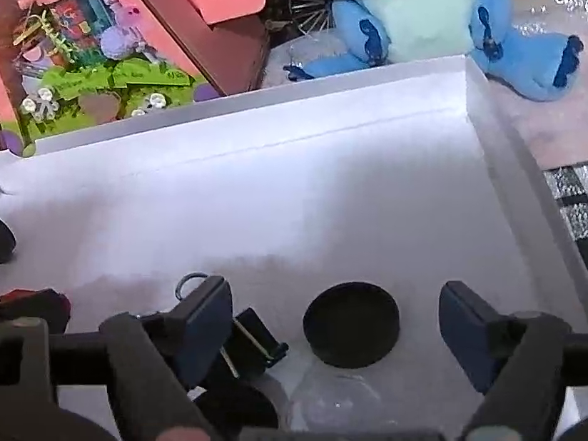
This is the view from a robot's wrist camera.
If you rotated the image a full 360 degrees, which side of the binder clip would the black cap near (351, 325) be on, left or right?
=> Right
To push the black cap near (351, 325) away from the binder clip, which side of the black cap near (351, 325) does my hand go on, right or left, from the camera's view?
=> Left
